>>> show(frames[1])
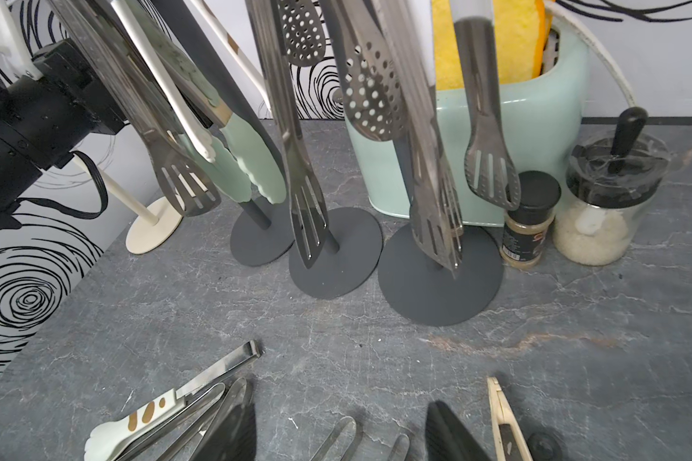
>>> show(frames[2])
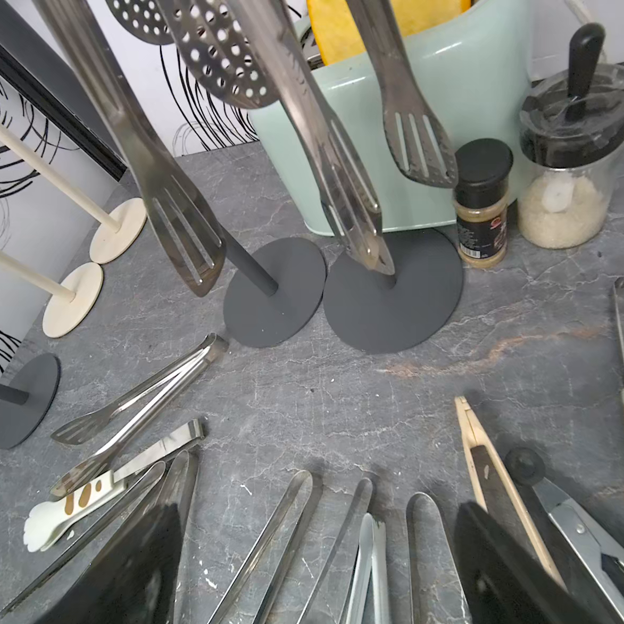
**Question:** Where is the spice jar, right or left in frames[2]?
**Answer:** Right.

